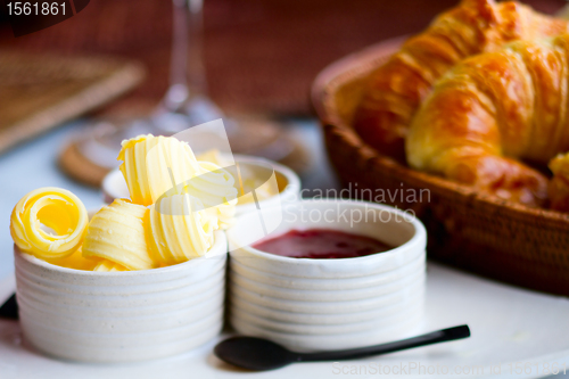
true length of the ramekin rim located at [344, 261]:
7 cm.
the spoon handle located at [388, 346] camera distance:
32 cm.
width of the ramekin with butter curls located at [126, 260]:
7 cm.
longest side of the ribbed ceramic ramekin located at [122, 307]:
7 cm.
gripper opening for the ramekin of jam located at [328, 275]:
7 cm.
